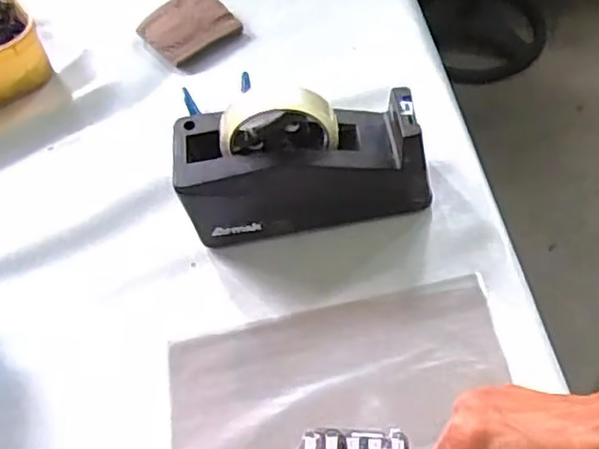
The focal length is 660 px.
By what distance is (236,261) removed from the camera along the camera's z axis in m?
0.58

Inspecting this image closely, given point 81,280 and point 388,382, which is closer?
point 388,382

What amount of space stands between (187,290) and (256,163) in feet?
0.43

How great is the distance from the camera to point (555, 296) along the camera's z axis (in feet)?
4.64

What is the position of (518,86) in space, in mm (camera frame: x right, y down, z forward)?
(603, -379, 1773)

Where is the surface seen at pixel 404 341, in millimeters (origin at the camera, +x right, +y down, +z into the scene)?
(81, 91, 508)

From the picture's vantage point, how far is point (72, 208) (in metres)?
0.69

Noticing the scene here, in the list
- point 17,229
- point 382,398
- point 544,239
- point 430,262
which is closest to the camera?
point 382,398

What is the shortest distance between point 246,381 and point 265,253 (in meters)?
0.12

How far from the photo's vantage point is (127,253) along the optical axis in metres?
0.61

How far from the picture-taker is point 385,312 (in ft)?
1.72

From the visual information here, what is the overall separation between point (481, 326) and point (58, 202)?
0.44 metres

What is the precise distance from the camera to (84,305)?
0.58 m

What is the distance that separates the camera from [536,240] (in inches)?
58.75

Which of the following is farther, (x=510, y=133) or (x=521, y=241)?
(x=510, y=133)

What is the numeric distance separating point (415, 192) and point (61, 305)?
31.9 centimetres

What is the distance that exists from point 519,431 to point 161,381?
0.988 ft

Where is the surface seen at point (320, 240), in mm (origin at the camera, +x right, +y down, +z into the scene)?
(19, 15, 586)

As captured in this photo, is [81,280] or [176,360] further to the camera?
[81,280]

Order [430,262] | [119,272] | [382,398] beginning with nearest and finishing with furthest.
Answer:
[382,398]
[430,262]
[119,272]

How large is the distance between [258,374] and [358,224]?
0.16 metres

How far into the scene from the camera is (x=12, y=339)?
57.3 centimetres

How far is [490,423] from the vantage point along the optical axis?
323 mm
